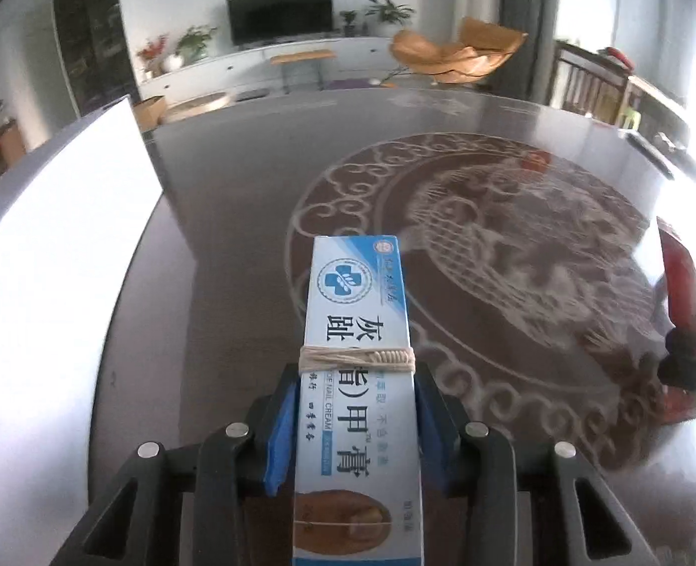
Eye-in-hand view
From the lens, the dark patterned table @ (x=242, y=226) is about 197 mm away.
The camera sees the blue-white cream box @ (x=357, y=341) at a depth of 109 mm.
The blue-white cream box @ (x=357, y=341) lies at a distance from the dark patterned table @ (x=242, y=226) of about 129 mm.
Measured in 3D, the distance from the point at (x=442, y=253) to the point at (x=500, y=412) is 96 mm.
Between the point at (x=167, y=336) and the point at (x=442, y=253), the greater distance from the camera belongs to the point at (x=442, y=253).
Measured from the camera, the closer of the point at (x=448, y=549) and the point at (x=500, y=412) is the point at (x=448, y=549).
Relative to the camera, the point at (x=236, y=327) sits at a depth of 147 mm.
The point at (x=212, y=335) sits 144 mm from the camera.
